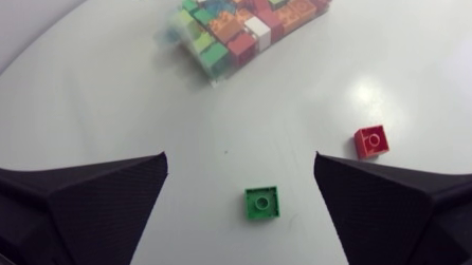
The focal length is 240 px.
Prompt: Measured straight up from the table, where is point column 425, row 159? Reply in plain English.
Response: Measured up from the table, point column 425, row 159 is at 0.0 inches.

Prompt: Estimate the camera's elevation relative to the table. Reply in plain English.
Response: The camera is 10.2 inches above the table.

